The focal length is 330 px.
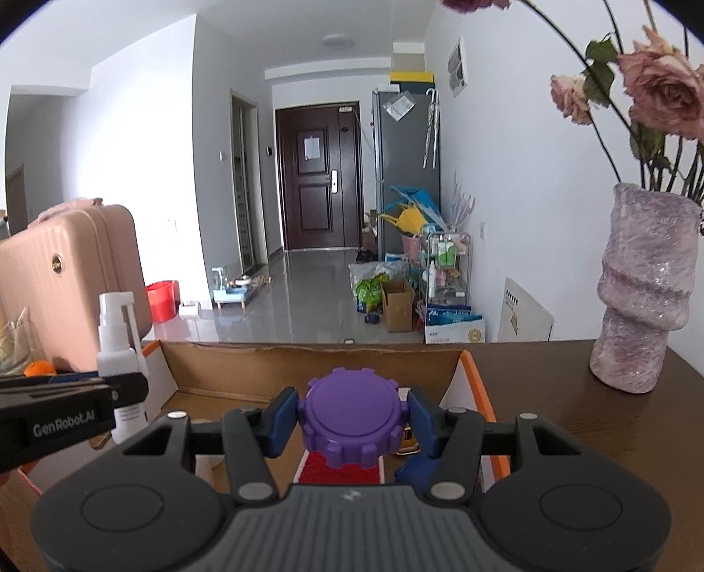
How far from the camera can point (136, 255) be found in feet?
1.334

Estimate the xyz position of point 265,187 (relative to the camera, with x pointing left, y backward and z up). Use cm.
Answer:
(112.2, -384.7, 165.9)

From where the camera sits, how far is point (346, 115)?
3.858 m

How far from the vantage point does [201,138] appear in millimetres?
2242

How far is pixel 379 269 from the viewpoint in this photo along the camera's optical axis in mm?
2608

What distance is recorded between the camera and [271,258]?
4263 mm

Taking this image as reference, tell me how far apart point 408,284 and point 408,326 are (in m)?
0.292

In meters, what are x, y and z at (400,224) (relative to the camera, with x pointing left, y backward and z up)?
(-0.364, -2.479, 0.729)

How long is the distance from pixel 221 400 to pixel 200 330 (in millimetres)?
2273

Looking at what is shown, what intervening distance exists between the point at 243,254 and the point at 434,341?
2.642 metres

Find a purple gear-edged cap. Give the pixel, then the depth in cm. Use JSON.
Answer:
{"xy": [352, 423], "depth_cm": 12.6}

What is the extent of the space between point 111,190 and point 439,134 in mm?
2985

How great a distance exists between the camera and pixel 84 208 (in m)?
0.310

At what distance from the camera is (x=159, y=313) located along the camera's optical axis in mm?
2500

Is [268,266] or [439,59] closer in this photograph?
[439,59]

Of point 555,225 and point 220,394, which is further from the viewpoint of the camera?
point 555,225

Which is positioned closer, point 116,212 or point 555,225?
point 116,212

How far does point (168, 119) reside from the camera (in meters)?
2.008
